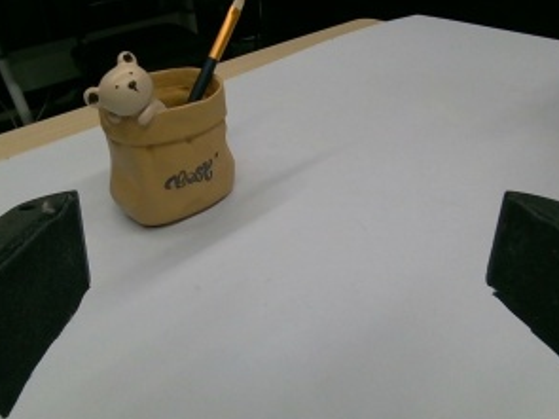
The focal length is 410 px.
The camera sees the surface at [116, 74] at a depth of 20.4 cm.
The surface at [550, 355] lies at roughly 19.3 cm from the camera.
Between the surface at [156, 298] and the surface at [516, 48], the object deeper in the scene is the surface at [516, 48].
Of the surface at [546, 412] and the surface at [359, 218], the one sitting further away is the surface at [359, 218].
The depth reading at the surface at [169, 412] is 17.3 cm.
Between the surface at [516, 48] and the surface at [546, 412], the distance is 47.1 cm.
